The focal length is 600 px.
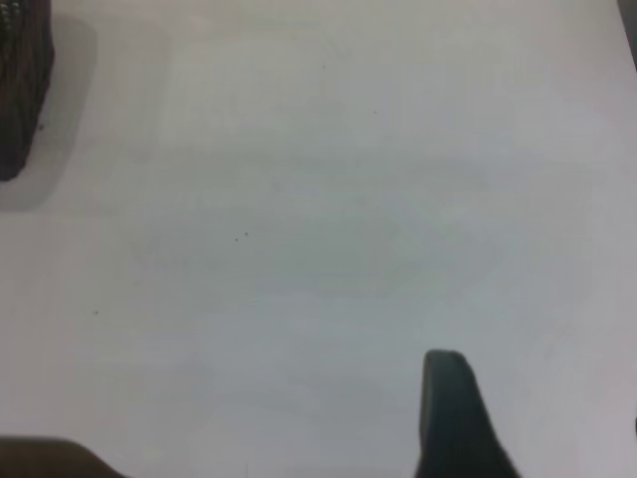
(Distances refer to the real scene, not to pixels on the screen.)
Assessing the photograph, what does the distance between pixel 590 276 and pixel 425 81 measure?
21.5cm

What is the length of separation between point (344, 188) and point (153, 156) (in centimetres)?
15.7

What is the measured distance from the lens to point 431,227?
0.47m

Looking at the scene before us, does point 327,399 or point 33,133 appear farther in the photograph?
point 33,133

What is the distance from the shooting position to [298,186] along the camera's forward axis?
19.15 inches

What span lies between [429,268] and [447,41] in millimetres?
228

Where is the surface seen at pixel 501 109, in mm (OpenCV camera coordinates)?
(162, -116, 525)

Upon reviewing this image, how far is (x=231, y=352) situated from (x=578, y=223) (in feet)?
0.94

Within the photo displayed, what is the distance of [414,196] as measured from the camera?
485 mm

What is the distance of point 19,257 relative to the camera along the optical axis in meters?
0.45

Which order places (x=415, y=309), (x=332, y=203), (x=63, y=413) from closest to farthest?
(x=63, y=413) < (x=415, y=309) < (x=332, y=203)

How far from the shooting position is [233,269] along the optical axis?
0.45m

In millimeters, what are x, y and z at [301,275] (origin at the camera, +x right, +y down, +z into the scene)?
(-9, 24, 453)

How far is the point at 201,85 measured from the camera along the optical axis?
1.727ft

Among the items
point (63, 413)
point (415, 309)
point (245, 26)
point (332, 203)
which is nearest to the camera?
point (63, 413)

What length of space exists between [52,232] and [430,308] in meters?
0.29

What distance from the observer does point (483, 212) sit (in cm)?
48.1

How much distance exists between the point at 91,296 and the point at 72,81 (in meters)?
0.20

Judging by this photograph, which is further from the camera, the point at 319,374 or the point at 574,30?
the point at 574,30

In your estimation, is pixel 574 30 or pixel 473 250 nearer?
pixel 473 250

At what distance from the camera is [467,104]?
1.726 ft

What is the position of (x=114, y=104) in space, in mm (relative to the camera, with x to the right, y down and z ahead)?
(-167, -118, 515)

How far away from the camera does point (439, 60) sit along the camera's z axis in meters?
0.55
